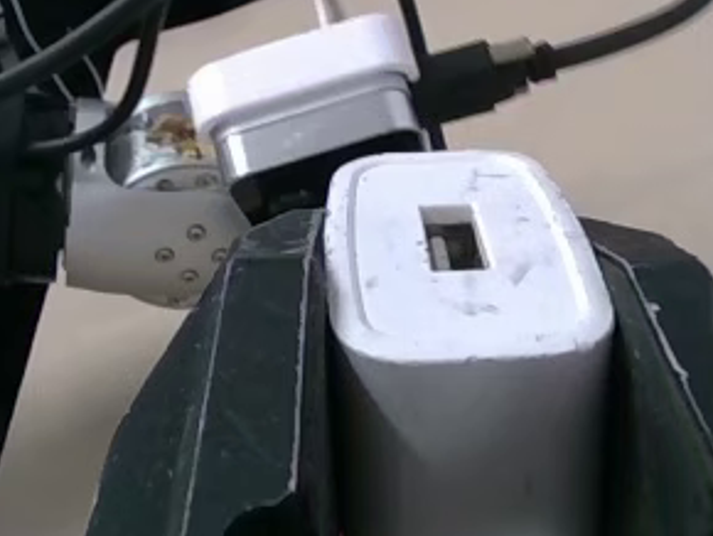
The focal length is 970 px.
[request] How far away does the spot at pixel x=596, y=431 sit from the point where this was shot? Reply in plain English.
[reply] Close to 3.0 inches.
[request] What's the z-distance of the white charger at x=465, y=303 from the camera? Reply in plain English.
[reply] It's roughly 3.0 inches from the lens.
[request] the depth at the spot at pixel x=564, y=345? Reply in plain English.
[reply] It's about 2.8 inches away.
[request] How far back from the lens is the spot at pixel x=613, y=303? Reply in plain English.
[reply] Maybe 3.0 inches.
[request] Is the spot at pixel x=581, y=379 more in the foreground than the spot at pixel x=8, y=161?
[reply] Yes.
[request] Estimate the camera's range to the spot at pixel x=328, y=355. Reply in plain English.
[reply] The spot at pixel x=328, y=355 sits about 2.9 inches away.
